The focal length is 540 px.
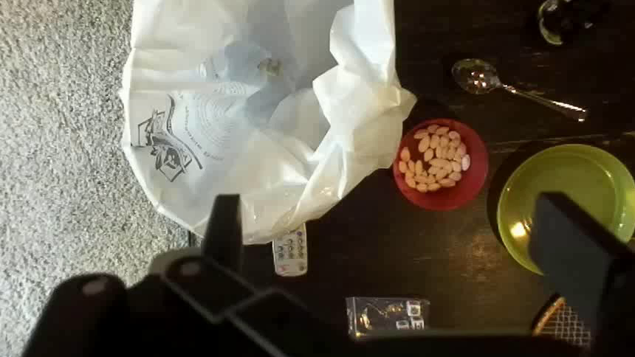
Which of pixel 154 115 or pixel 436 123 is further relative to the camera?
pixel 436 123

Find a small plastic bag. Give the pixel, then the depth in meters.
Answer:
(387, 314), 0.777 meters

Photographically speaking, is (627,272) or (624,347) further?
(627,272)

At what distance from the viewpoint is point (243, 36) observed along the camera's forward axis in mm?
510

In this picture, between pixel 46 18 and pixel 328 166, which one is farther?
pixel 46 18

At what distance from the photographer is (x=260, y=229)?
0.415 m

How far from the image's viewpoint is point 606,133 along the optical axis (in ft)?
2.421

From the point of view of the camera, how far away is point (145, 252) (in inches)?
48.90

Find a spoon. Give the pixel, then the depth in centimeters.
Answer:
(480, 76), 70.1 centimeters

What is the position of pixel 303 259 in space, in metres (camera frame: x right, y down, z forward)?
(-0.021, 0.115, 0.778)

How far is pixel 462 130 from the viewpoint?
72.0 centimetres

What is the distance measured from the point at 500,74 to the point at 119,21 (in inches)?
32.66

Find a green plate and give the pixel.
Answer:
(571, 199)

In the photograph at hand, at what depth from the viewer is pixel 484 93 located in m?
0.716

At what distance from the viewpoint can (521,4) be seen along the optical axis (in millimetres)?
700

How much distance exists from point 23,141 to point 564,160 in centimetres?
110.2

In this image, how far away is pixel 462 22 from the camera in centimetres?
70.4

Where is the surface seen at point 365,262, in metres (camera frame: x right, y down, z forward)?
(0.068, 0.119, 0.779)

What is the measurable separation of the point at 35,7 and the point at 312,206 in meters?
1.034

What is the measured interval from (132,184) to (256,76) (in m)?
0.783
